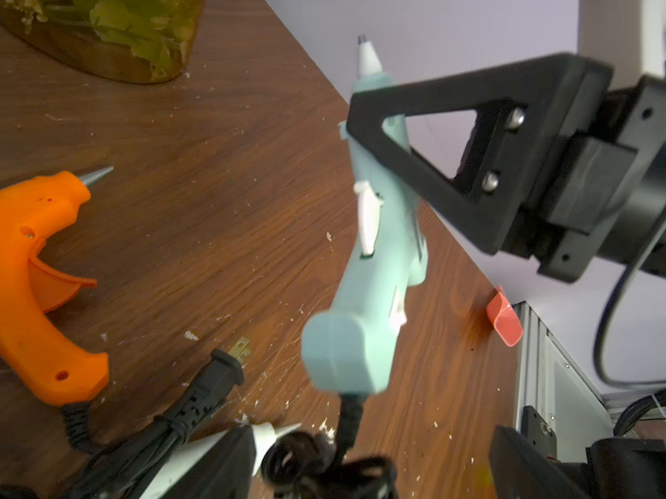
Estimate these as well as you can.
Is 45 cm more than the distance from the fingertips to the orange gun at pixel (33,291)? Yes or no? yes
